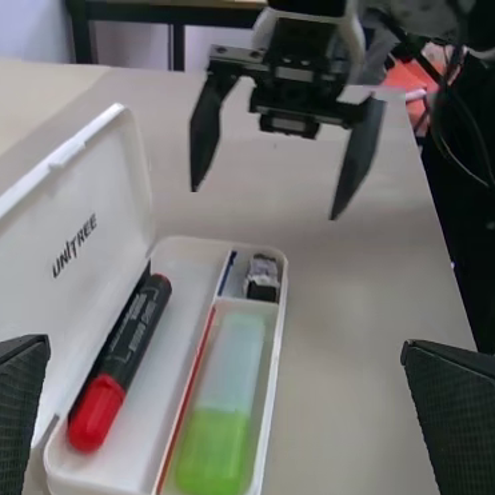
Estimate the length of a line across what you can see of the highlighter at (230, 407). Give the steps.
True size ≈ 2.5 cm
Edge pixels: (195, 399), (251, 412)
Size in the image = √((251 - 195)² + (412 - 399)²) = 57 px
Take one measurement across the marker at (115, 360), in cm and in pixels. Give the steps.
True size ≈ 1.7 cm
Edge pixels: (104, 355), (137, 370)
Size in the image = √((137 - 104)² + (370 - 355)²) = 36 px
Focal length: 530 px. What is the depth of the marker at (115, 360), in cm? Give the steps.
Depth = focal length × true size / size in the image = 530 × 1.7 / 36 = 25.0 cm
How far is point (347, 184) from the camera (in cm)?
29.1
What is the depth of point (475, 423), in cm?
7.8
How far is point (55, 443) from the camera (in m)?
0.212
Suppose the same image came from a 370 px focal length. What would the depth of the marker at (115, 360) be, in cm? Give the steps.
Depth = focal length × true size / size in the image = 370 × 1.7 / 36 = 17.5 cm
